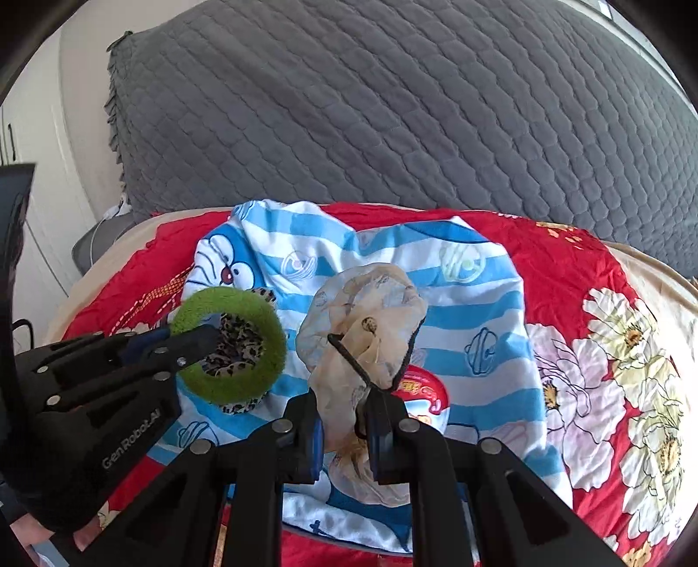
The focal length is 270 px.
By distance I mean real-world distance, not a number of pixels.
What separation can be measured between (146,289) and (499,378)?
0.406m

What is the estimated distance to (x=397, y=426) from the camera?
0.251ft

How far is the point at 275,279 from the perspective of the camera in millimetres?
259

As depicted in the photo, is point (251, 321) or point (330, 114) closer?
point (251, 321)

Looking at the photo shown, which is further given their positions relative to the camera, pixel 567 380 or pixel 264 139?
pixel 264 139

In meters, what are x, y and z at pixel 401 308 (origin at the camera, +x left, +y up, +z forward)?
(-0.020, -0.001, 0.099)

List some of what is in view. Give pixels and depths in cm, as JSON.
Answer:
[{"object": "cream sheer scrunchie", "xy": [367, 314], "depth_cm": 9.7}, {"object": "red-lidded snack cup", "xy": [423, 393], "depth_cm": 14.2}]

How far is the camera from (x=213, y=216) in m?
0.405

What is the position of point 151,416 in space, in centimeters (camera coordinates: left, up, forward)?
(6.8, -3.9, 6.9)

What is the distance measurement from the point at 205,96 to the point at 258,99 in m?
0.128

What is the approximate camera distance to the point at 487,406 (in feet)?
0.518

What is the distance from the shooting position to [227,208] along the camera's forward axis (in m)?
0.488

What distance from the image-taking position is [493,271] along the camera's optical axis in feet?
0.636

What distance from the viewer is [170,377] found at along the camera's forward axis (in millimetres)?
87

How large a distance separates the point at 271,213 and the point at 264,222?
0.011 meters

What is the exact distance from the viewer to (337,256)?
239mm

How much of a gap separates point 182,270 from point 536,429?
1.353 ft
